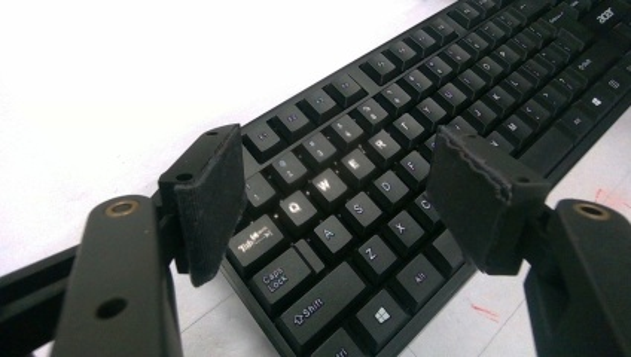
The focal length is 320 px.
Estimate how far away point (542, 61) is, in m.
0.206
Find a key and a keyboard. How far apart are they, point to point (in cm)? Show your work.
Key: pixel (310, 317), depth ≈ 12.9 cm
Keyboard: pixel (344, 268), depth ≈ 13.8 cm
Gap in the image plane ≈ 2.2 cm
Depth gap = 13.8 − 12.9 = 0.9 cm
Straight-line distance = √(gap in the image plane² + depth gap²) = √(2.2² + 0.9²) = 2.4 cm
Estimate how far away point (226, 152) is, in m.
0.095
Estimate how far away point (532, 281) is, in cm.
7.2
